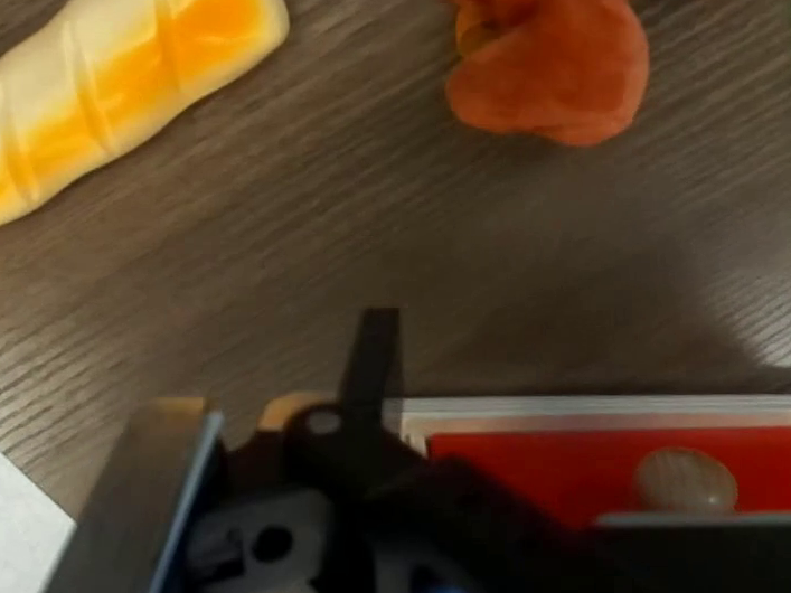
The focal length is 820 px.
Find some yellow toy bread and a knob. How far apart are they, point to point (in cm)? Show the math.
Yellow toy bread: at (92, 88), depth: about 18.2 cm
Knob: at (686, 479), depth: about 19.7 cm
Difference across the image: about 16.3 cm
Depth difference = 19.7 - 18.2 = 1.5 cm
Straight-line distance = sqrt(difference across the image^2 + depth difference^2) = sqrt(16.3^2 + 1.5^2) = 16.4 cm
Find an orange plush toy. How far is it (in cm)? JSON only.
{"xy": [556, 66], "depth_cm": 17.7}
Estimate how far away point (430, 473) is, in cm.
9.5
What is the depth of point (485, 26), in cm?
19.2
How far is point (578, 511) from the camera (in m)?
0.207
